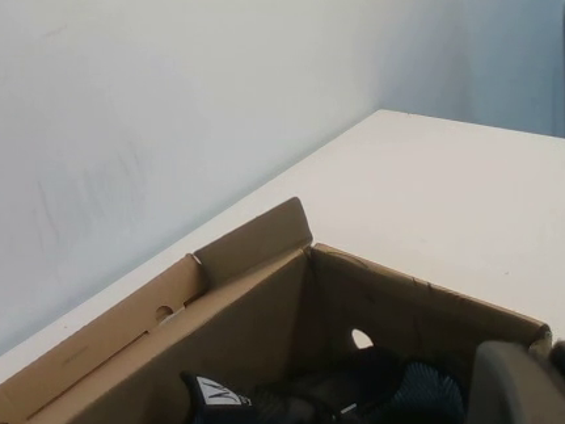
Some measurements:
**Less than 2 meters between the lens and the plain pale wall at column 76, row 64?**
Yes

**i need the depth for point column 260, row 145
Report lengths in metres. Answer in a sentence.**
It's roughly 1.025 meters from the lens.

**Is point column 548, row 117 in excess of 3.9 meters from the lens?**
No

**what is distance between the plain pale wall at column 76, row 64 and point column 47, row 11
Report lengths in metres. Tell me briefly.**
Looks like 0.061 meters.

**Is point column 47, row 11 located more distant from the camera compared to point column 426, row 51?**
No

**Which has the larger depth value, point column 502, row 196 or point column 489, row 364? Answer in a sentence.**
The more distant is point column 502, row 196.

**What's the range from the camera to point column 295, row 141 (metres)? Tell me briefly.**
Maybe 1.074 meters.

